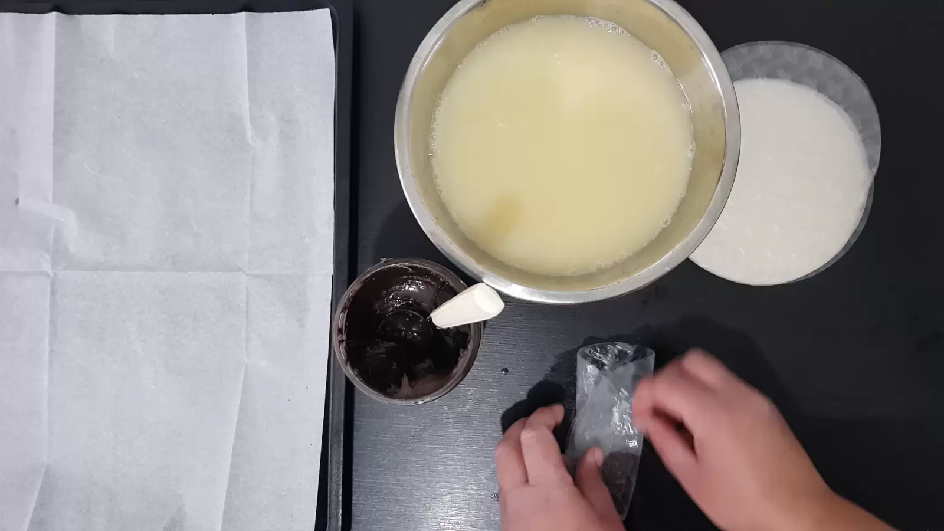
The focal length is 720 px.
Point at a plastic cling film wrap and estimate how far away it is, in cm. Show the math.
Location: (610, 413)
Endpoints: (610, 343), (621, 517)
Apparent span = √((621 − 610)² + (517 − 343)²) = 174 px
Physical span ≈ 13.7 cm
Distance from the camera = focal length × physical span ÷ apparent span = 720 × 13.7 ÷ 174 = 56.7 cm
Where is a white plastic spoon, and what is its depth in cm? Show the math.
Location: (468, 307)
Endpoints: (430, 318), (500, 297)
Apparent span = √((500 − 430)² + (318 − 297)²) = 73 px
Physical span ≈ 4.6 cm
Distance from the camera = focal length × physical span ÷ apparent span = 720 × 4.6 ÷ 73 = 45.4 cm
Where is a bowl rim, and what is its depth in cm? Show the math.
Location: (343, 350)
Endpoints: (339, 305), (473, 364)
Apparent span = √((473 − 339)² + (364 − 305)²) = 146 px
Physical span ≈ 10.6 cm
Distance from the camera = focal length × physical span ÷ apparent span = 720 × 10.6 ÷ 146 = 52.3 cm
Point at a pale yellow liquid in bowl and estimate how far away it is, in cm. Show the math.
Location: (561, 144)
Endpoints: (433, 171), (690, 120)
Apparent span = √((690 − 433)² + (171 − 120)²) = 262 px
Physical span ≈ 17.9 cm
Distance from the camera = focal length × physical span ÷ apparent span = 720 × 17.9 ÷ 262 = 49.2 cm
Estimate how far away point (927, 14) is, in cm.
59.0
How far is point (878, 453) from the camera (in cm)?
56.2
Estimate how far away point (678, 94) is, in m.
0.50
